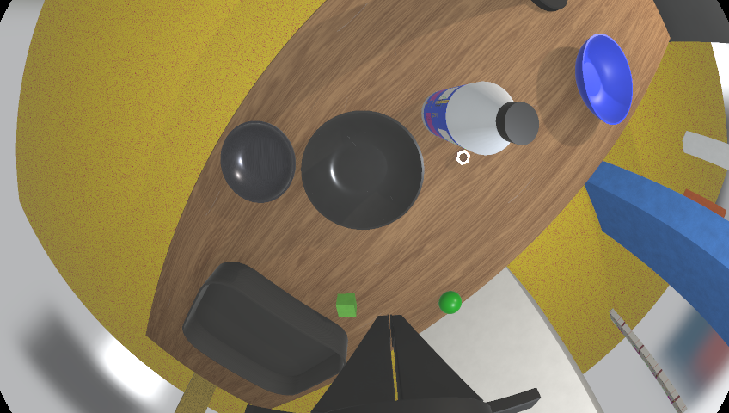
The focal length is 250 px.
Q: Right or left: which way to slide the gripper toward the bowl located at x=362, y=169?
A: Left for the bowl located at x=362, y=169.
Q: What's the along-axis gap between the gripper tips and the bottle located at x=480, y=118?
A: Roughly 9.4 cm.
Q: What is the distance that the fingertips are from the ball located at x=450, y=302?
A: 32.6 cm.
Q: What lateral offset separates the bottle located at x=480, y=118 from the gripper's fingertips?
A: 7.5 cm to the right, approximately.
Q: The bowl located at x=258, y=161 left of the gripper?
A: yes
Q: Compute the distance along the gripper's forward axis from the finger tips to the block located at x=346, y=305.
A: 22.6 cm from the fingertips.
